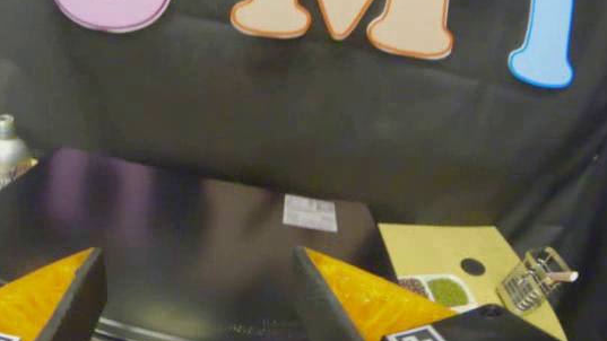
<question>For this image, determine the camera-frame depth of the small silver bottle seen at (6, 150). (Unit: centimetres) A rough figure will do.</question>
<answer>35 centimetres</answer>
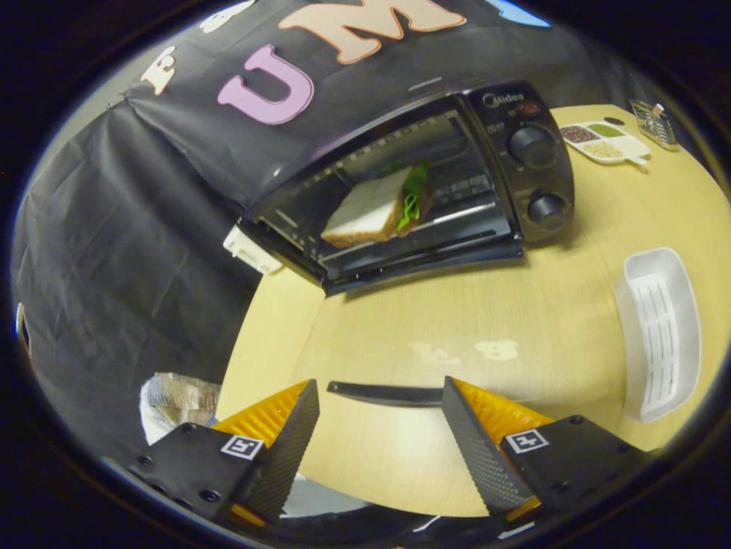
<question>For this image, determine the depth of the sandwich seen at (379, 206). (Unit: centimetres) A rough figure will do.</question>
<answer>25 centimetres</answer>
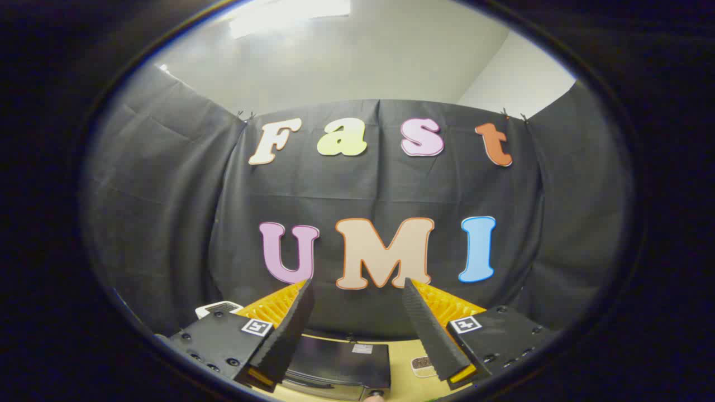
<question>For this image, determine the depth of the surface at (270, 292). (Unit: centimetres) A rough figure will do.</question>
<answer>66 centimetres</answer>
